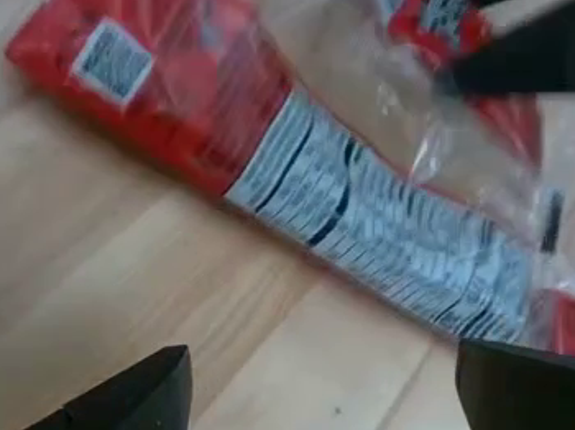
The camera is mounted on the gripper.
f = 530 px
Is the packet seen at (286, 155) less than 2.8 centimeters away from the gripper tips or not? Nope.
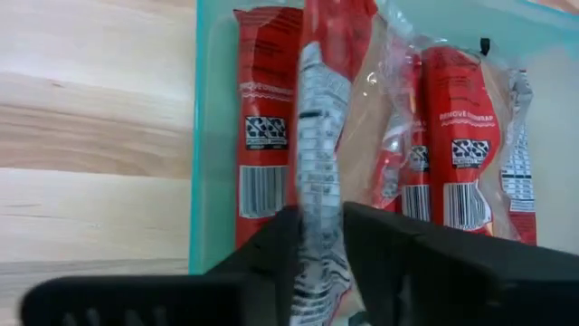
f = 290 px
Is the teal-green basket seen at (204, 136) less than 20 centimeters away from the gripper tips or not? Yep.
